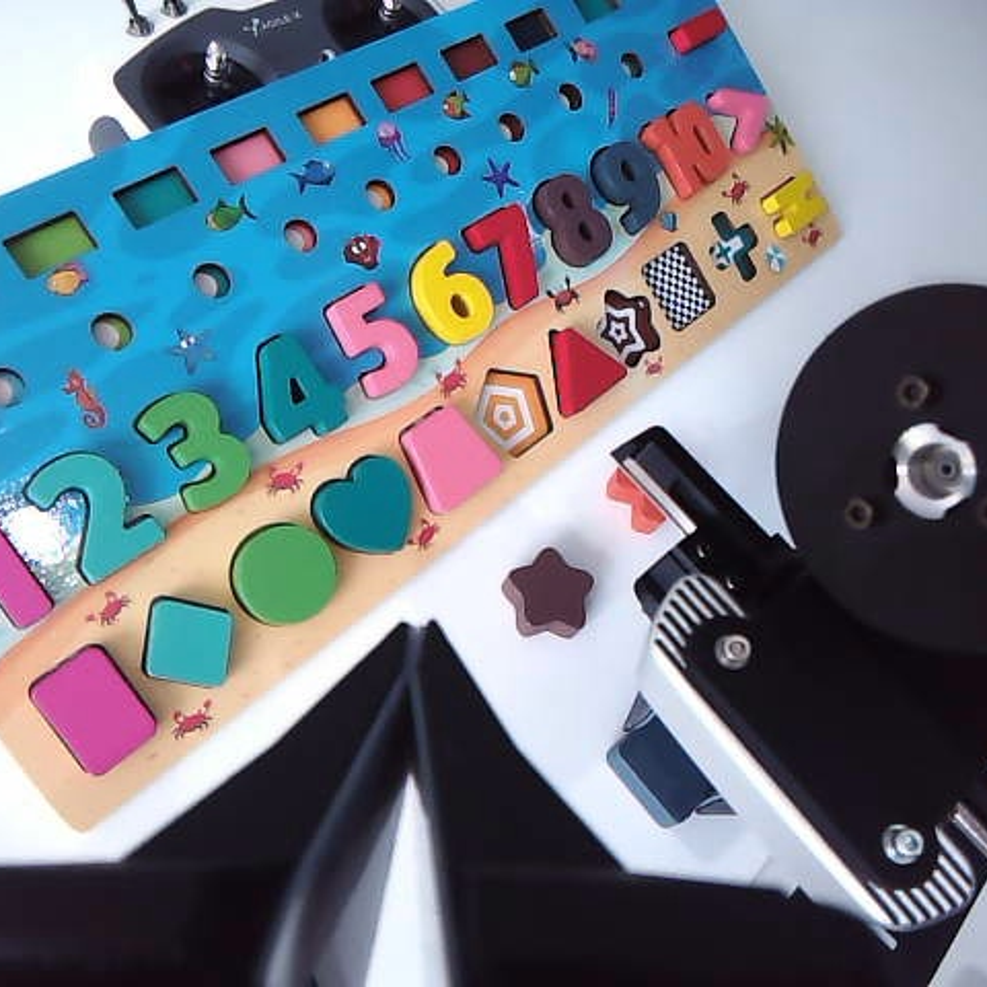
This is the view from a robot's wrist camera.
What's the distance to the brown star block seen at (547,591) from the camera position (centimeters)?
about 34.9 centimeters
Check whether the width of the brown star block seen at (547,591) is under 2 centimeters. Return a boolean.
false
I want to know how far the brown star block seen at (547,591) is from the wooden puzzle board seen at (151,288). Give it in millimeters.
about 176 millimeters
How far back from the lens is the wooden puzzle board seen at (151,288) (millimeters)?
about 312 millimeters
